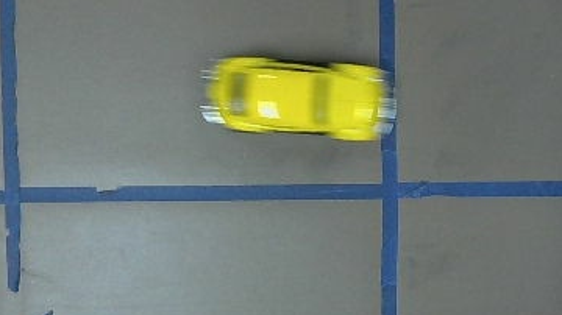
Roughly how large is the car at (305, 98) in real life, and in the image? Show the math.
Actual size ~ 12.2 cm
Edge pixels: (206, 90), (393, 105)
Apparent size = sqrt((393 - 206)**2 + (105 - 90)**2) = 188 px
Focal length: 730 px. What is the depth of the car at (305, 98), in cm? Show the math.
Depth = focal length * actual size / apparent size = 730 * 12.2 / 188 = 47.4 cm
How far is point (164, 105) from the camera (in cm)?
47.3
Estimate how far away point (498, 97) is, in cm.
47.3
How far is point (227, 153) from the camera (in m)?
0.476
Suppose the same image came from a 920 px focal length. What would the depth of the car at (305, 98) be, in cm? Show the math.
Depth = focal length * actual size / apparent size = 920 * 12.2 / 188 = 59.7 cm
